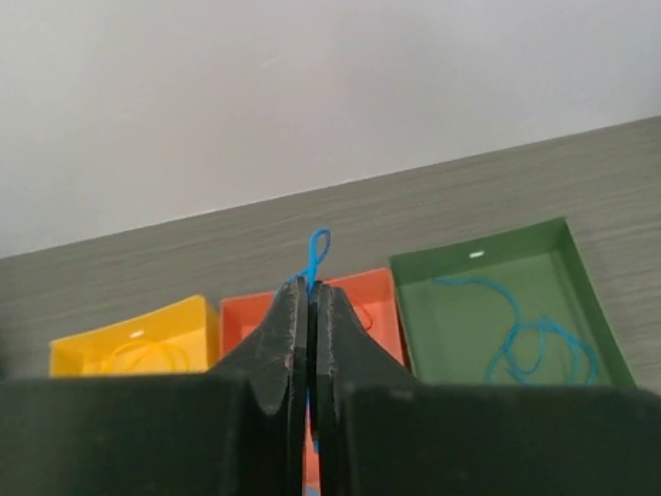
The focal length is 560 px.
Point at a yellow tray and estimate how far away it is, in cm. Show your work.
Position in the image: (174, 338)
Opposite edges: (56, 339), (217, 332)
Size in the image = √((217 − 56)² + (339 − 332)²) = 161 px
Physical size ≈ 18.5 cm
Distance from the camera = focal length × physical size ÷ size in the image = 560 × 18.5 ÷ 161 = 64.3 cm
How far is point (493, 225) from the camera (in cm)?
64.4
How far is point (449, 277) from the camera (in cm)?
61.8
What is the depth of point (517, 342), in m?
0.56
